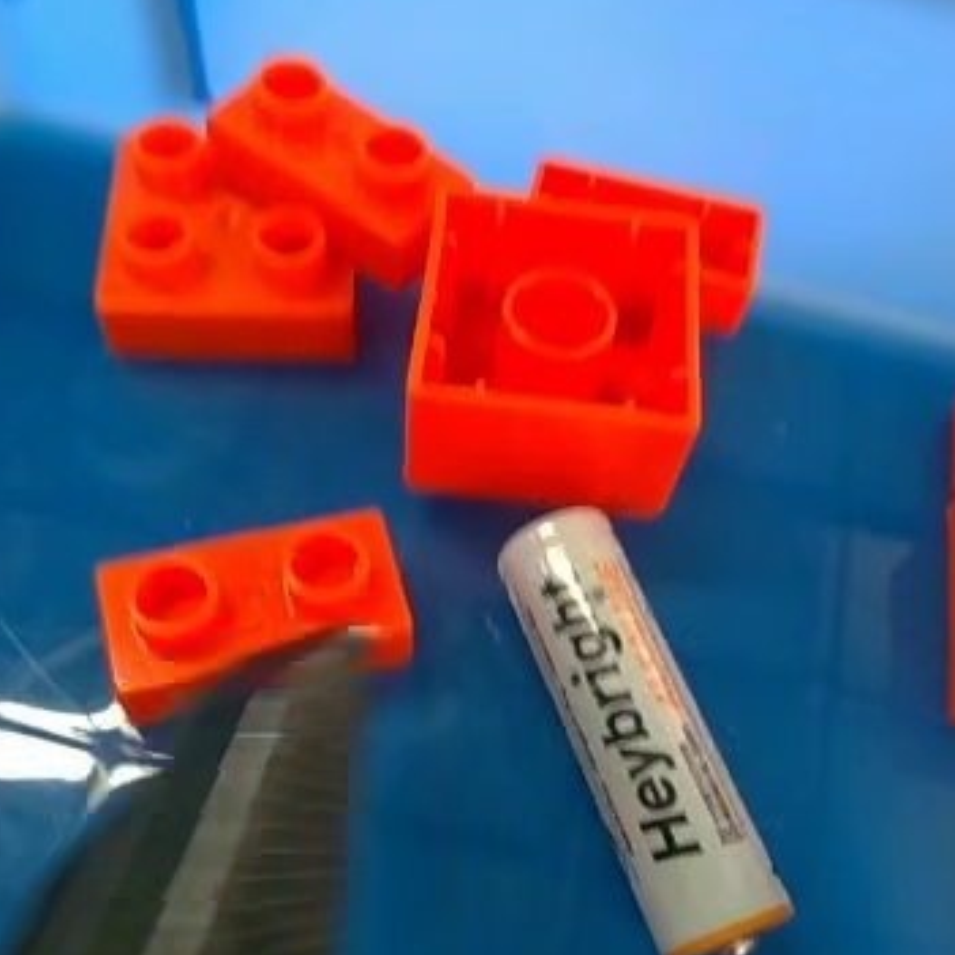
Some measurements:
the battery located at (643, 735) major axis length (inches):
2
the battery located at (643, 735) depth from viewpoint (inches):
5
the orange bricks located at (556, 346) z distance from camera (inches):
5
